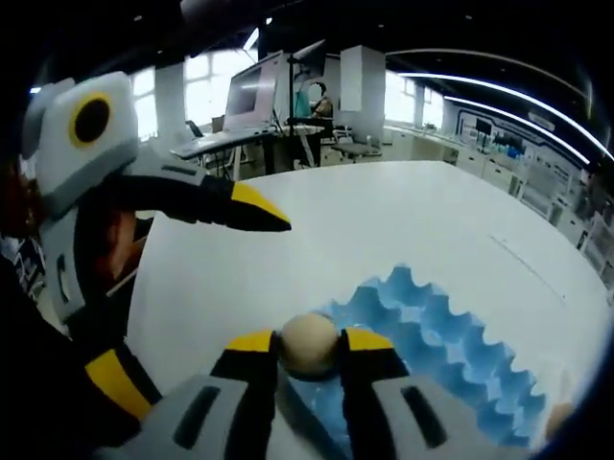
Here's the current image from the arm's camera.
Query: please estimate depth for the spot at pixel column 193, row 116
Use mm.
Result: I'd say 2936 millimetres.
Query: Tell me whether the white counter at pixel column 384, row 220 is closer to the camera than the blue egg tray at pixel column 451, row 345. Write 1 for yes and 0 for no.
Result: 0
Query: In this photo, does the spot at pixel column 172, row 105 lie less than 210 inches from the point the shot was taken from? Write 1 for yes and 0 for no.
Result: 1
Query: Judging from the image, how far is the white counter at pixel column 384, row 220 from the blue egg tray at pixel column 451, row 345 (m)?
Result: They're about 0.243 metres apart.
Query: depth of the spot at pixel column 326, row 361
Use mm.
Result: Around 99 millimetres.
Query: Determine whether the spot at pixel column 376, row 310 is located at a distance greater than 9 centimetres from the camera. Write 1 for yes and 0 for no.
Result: 1
